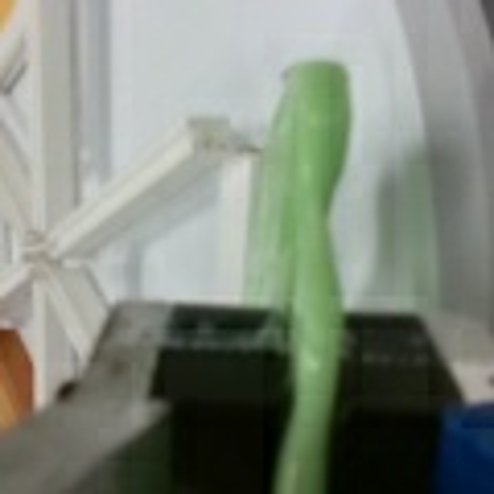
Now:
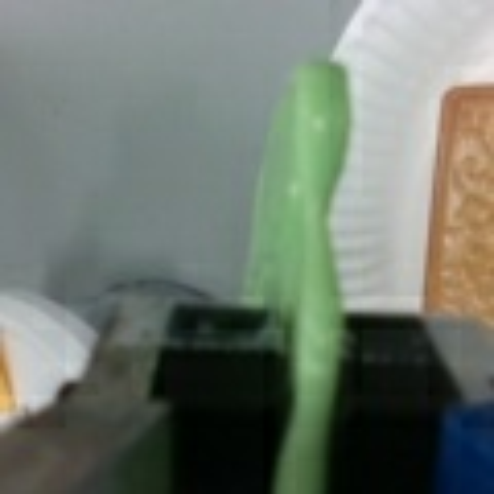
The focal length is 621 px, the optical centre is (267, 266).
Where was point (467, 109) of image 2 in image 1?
out of view
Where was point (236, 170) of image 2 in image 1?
out of view
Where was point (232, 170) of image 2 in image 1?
out of view
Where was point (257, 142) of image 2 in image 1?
out of view
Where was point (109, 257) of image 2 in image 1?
out of view
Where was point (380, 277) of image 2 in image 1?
out of view
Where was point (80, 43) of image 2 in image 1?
out of view
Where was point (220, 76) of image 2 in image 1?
out of view
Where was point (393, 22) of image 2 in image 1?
out of view
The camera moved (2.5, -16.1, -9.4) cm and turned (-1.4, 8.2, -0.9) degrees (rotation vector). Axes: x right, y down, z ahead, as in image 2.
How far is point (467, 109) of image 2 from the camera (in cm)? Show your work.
Match in image 1: out of view, so can't triangulate
Depth ≈ 20.1 cm
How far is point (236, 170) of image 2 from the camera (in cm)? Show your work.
Match in image 1: out of view, so can't triangulate
Depth ≈ 29.3 cm
